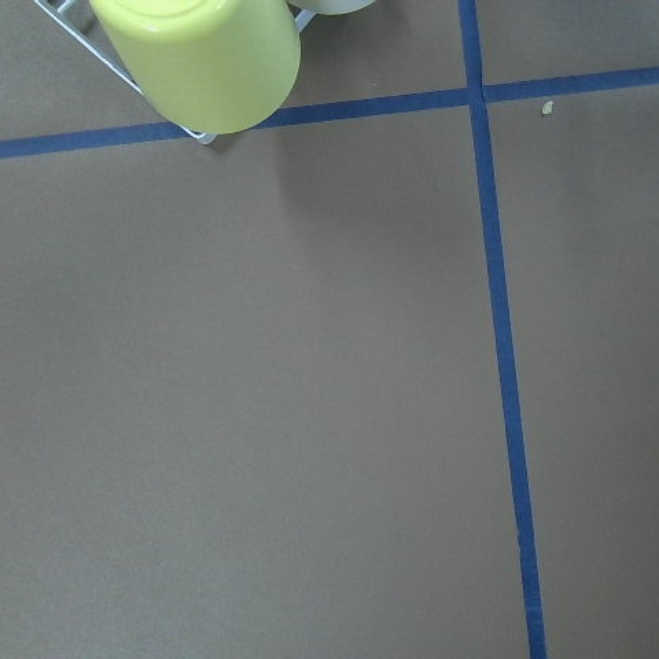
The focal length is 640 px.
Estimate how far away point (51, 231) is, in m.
0.366
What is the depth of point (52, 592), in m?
0.373
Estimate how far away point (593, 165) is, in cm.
36.7
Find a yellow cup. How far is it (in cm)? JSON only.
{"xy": [216, 62], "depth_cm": 22.9}
